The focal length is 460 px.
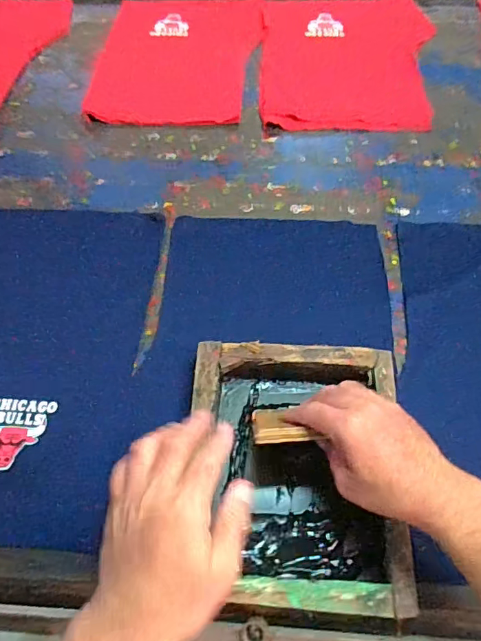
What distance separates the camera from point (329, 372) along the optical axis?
542 millimetres

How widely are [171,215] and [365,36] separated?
614mm

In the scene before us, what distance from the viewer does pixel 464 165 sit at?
0.764m

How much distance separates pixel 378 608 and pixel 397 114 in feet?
2.533

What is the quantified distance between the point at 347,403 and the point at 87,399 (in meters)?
0.329

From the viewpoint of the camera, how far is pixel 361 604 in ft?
1.360

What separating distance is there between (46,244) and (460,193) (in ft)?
2.128

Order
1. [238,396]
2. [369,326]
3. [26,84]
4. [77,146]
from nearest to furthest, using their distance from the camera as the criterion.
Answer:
[238,396]
[369,326]
[77,146]
[26,84]

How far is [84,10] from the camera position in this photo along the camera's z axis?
1.065 meters

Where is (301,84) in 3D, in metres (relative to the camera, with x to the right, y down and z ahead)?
(0.116, -0.450, 0.887)

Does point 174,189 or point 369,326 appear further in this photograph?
point 174,189

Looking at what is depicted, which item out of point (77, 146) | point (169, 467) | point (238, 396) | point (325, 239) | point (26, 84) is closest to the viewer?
point (169, 467)

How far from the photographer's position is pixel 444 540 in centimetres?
34.9

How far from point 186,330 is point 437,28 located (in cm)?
85.1

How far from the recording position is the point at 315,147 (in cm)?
79.3

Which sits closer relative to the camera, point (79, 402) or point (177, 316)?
point (79, 402)

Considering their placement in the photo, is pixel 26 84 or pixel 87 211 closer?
pixel 87 211

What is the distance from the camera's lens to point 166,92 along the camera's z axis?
89.5cm

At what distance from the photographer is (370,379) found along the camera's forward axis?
0.525 meters

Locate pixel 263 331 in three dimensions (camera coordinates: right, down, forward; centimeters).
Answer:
(3.3, 1.6, 63.6)

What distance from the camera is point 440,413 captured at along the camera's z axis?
64.6 centimetres

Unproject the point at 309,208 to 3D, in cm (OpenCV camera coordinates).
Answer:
(10.8, -17.5, 72.0)

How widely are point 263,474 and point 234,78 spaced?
2.491ft
